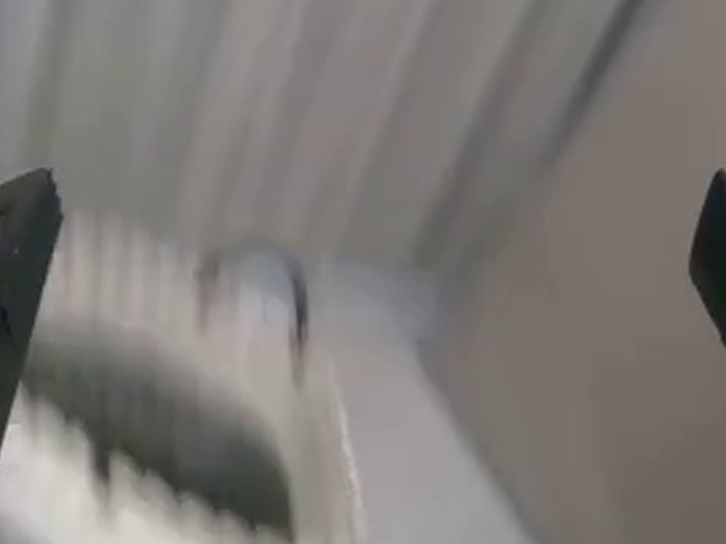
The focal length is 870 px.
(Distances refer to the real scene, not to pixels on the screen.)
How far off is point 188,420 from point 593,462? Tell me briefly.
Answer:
Straight-line distance, point 593,462 to point 188,420: 0.81 m.
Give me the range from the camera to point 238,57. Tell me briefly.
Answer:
Measured from the camera, point 238,57 is 1.50 m away.
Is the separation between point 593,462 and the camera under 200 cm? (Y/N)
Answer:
Y.
